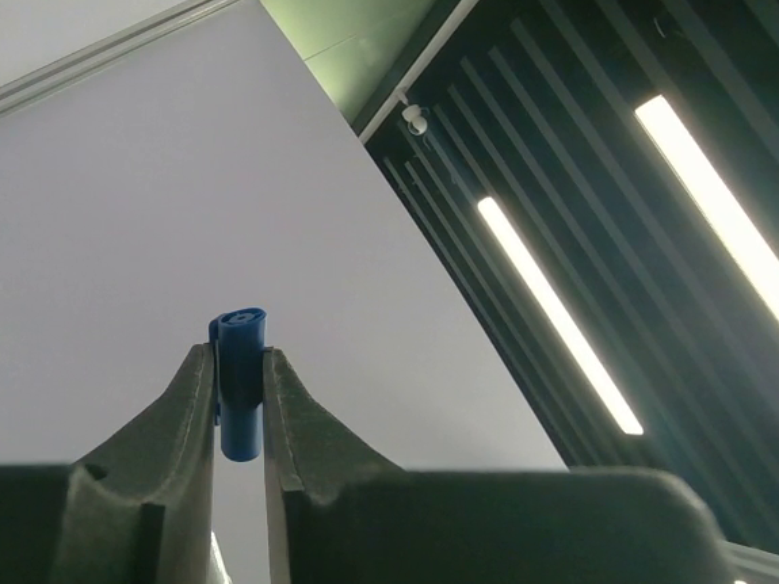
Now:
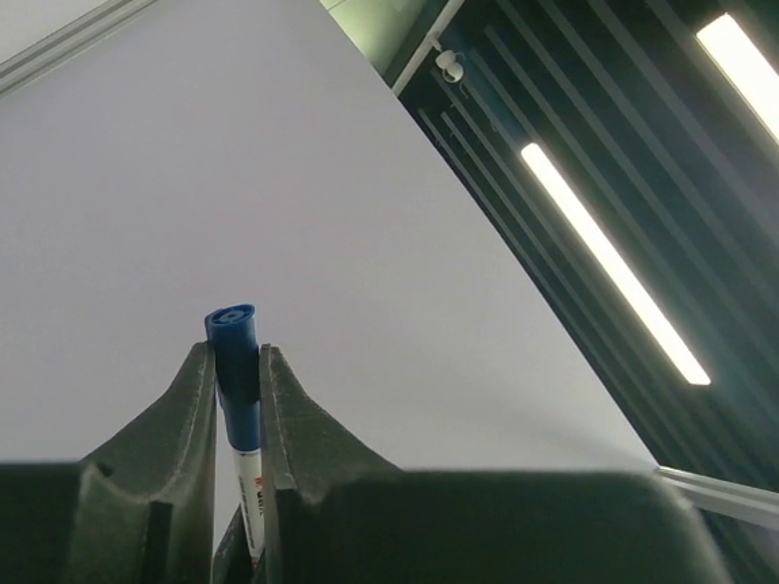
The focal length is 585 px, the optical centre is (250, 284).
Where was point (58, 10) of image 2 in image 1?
[55, 45]
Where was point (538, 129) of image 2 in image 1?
[494, 184]
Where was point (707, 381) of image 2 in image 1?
[641, 431]
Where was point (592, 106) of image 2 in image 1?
[543, 167]
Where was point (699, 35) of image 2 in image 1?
[637, 112]
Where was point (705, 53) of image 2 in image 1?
[642, 128]
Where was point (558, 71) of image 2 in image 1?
[514, 132]
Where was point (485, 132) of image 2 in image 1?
[445, 183]
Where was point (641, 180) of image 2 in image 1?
[585, 239]
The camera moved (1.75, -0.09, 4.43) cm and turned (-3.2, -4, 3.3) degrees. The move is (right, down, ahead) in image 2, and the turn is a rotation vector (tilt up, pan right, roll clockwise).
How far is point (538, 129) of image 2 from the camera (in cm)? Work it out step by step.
Same point in image 1: (494, 184)
Lens distortion: small
Corrected for the turn = (494, 184) rotated by (3.2, 4, -3.3) degrees = (539, 130)
Parallax in x = 539 − 538 = 1 px, too small to triangulate
Depth by eye ≈ 245.0 cm
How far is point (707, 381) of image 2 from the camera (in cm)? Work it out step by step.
Same point in image 1: (641, 431)
Lens distortion: small
Corrected for the turn = (641, 431) rotated by (3.2, 4, -3.3) degrees = (705, 379)
Parallax in x = 705 − 707 = -2 px, too small to triangulate
Depth by eye ≈ 233.5 cm
